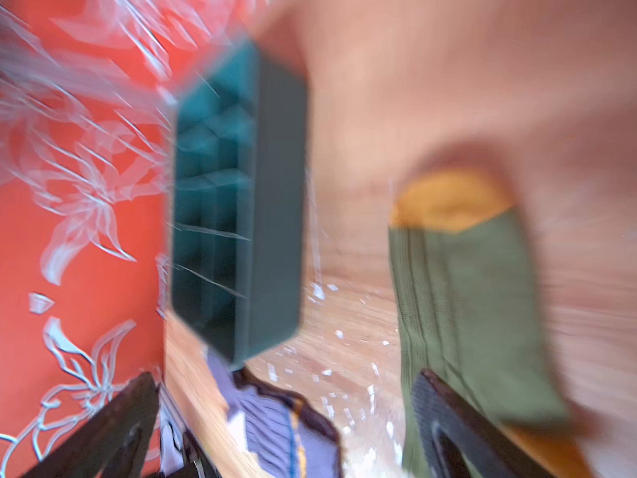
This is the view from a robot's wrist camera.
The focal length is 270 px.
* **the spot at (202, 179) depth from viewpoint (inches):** 15
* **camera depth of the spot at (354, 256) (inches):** 10
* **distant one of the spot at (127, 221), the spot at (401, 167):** spot at (127, 221)
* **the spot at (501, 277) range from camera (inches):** 7
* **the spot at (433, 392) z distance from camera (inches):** 4
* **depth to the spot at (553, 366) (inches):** 7
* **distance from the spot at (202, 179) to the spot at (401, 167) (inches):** 11
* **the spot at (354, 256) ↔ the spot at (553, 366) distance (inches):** 6
